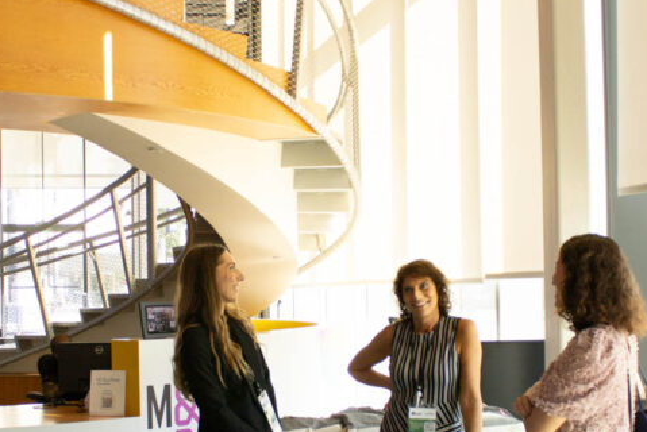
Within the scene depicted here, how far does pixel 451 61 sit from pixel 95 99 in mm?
3069

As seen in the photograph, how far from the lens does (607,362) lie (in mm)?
2632

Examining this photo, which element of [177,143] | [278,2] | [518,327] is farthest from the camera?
[278,2]

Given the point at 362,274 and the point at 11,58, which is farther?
the point at 362,274

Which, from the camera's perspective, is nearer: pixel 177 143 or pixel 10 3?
pixel 10 3

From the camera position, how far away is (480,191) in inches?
274

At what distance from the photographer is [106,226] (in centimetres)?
1325

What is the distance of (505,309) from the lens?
7.71 metres

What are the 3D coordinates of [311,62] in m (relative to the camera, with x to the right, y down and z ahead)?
(-0.14, -1.61, 10.87)

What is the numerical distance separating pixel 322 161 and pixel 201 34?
181 cm

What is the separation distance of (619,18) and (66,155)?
14181 millimetres

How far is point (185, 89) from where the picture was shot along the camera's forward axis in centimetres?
572

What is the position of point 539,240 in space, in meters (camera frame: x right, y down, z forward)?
(1.26, 0.15, 6.00)

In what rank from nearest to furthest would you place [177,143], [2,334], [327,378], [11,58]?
[11,58] → [177,143] → [327,378] → [2,334]

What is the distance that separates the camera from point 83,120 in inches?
232

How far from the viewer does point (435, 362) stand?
336cm

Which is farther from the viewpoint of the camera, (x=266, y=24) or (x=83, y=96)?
(x=266, y=24)

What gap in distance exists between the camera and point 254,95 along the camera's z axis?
20.6 feet

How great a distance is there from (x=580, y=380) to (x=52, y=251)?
9.41 m

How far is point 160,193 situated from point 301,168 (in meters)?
3.74

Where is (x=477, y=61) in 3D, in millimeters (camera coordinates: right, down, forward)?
(1023, -1026, 6918)

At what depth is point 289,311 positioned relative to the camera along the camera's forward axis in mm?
13723

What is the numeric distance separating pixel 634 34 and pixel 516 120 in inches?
42.7
